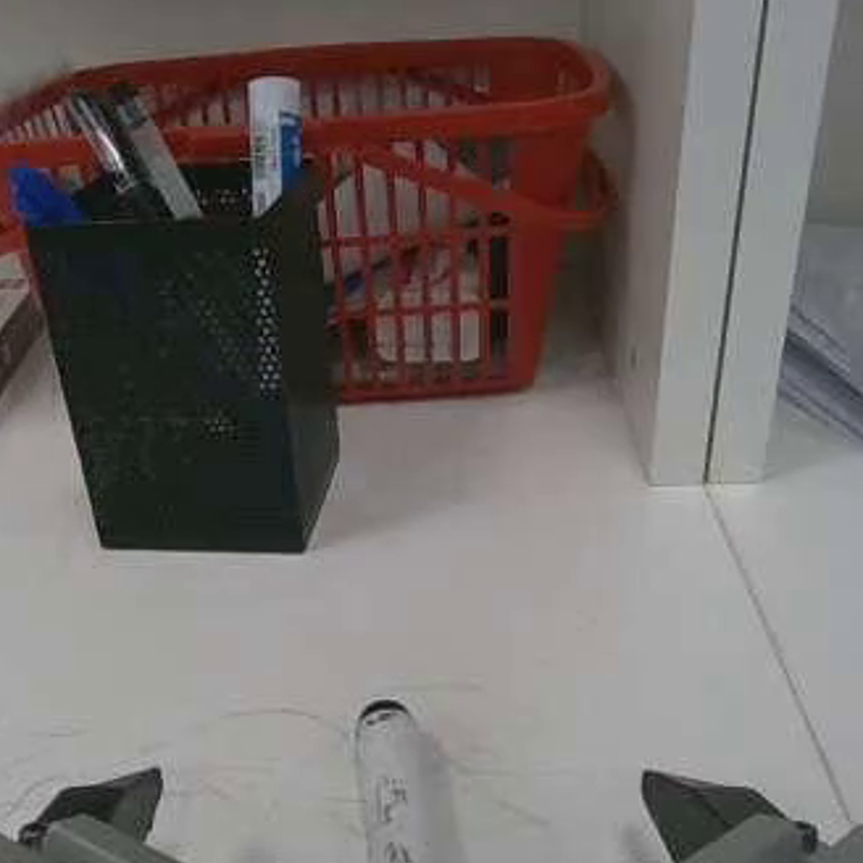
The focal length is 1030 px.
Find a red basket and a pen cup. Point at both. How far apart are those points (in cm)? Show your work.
Red basket: at (419, 138), depth ~ 35.1 cm
Pen cup: at (177, 345), depth ~ 30.2 cm
Offset in the image plane ~ 11.0 cm
Depth offset = 35.1 - 30.2 = 4.9 cm
Total distance = sqrt(offset in the image plane**2 + depth offset**2) = sqrt(11.0**2 + 4.9**2) = 12.0 cm
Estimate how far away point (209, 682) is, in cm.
28.6
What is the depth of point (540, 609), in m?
0.303
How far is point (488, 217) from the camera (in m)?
0.369
